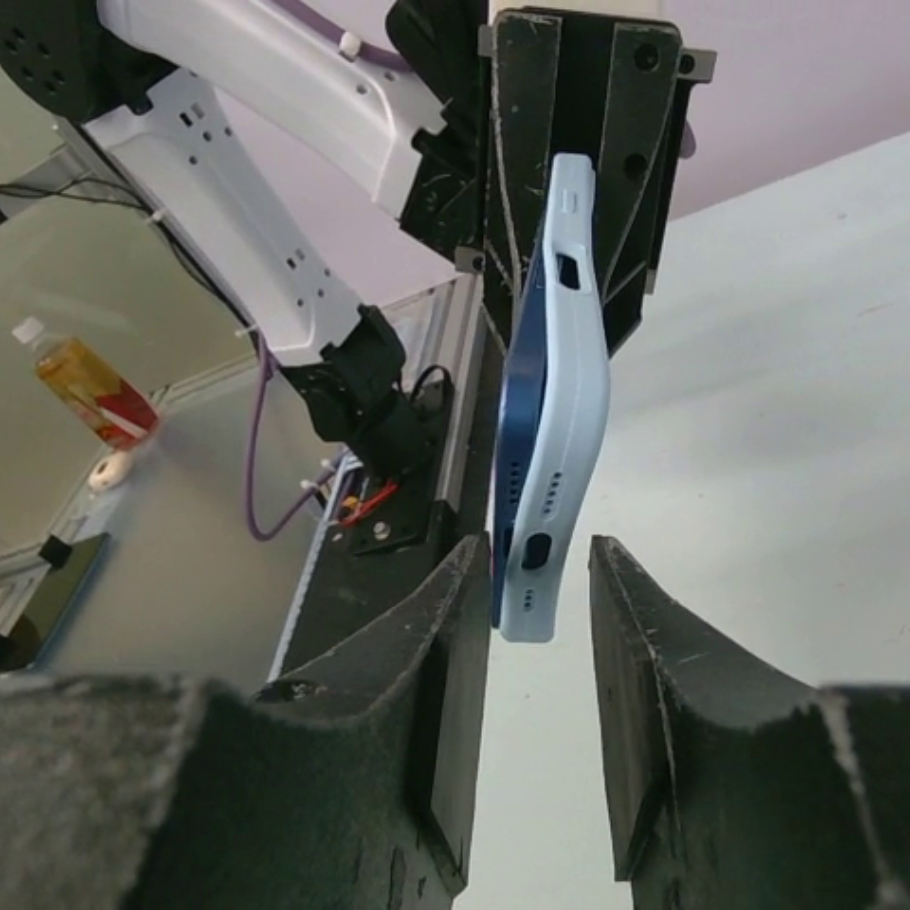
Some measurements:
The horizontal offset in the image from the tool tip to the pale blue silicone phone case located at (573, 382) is 0.6 centimetres to the right.
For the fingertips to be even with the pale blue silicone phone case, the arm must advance 1.3 centimetres.
